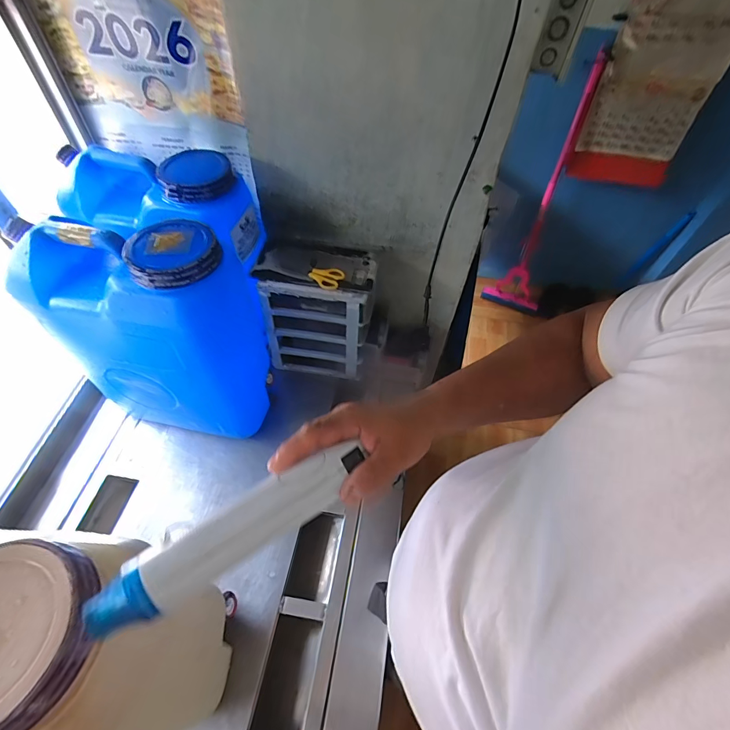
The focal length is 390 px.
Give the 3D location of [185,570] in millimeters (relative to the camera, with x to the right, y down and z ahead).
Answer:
(-122, 141, 261)

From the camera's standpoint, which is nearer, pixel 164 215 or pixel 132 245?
pixel 132 245

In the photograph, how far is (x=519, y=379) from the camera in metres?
0.38

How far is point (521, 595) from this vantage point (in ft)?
0.84

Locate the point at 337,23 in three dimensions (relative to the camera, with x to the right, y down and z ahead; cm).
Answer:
(-3.4, -41.8, 48.4)

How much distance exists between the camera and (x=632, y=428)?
223mm

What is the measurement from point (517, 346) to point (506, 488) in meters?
0.16

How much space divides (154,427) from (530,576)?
83.7 centimetres

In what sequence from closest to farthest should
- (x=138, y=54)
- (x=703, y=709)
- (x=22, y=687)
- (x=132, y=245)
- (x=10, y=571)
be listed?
(x=703, y=709) → (x=22, y=687) → (x=10, y=571) → (x=132, y=245) → (x=138, y=54)

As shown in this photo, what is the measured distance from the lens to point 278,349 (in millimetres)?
896

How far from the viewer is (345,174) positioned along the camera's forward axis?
70.7 cm

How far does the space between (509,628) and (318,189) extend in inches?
28.67

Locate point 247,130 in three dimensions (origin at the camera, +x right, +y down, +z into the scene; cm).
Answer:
(-20.5, -41.0, 68.7)

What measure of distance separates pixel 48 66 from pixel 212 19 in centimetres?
33.5

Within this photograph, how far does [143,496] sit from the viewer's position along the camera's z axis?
75.7 centimetres

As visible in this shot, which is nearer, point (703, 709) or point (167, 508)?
point (703, 709)

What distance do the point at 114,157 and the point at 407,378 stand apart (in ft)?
2.30

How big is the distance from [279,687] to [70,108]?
1.09 m

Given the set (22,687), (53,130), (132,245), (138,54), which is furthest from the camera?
(53,130)

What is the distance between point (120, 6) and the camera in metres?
0.61

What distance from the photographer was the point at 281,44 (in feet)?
1.83

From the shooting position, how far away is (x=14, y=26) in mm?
644

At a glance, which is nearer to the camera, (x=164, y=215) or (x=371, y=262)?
(x=164, y=215)
